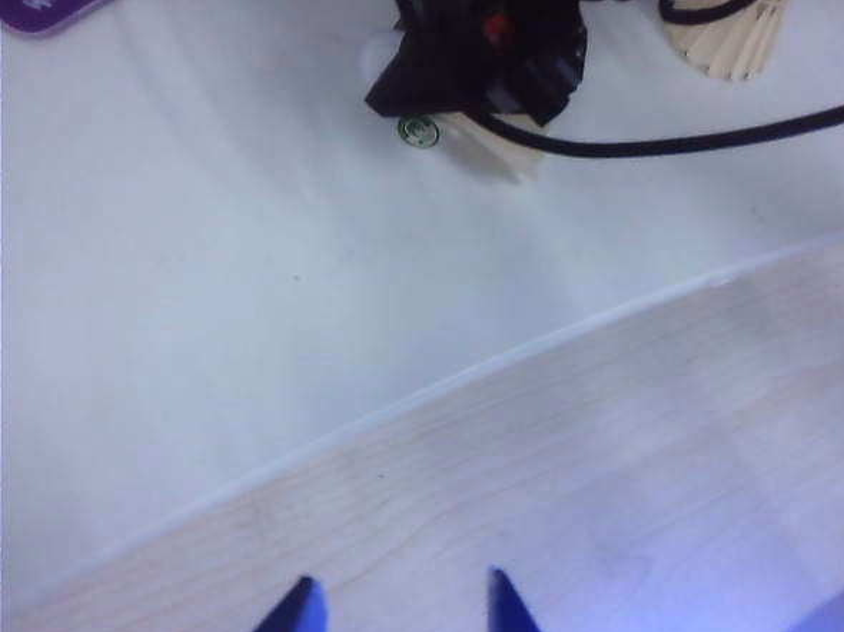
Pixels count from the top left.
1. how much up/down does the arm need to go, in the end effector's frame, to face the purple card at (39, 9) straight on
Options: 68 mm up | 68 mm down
68 mm up
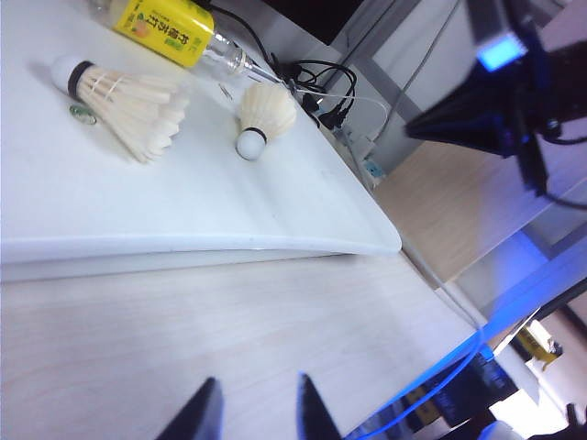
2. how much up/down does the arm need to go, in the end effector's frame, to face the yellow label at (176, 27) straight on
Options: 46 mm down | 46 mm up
46 mm up
